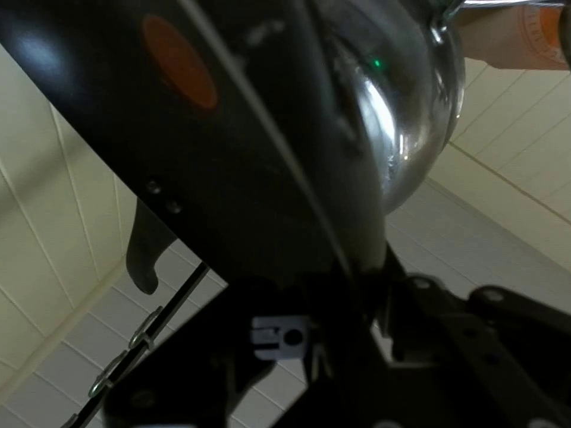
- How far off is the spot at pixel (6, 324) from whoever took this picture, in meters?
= 0.753
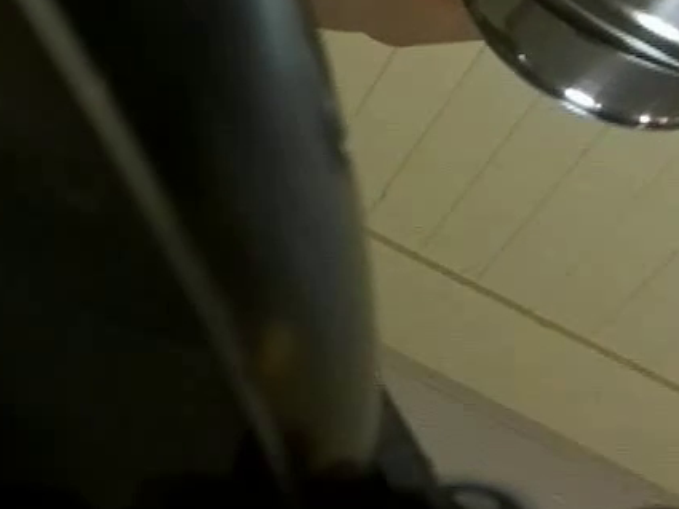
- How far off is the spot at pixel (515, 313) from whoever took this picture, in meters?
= 1.654
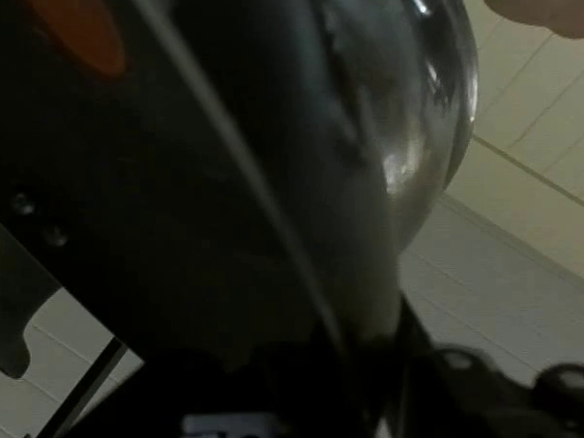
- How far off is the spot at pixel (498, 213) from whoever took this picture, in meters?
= 1.591
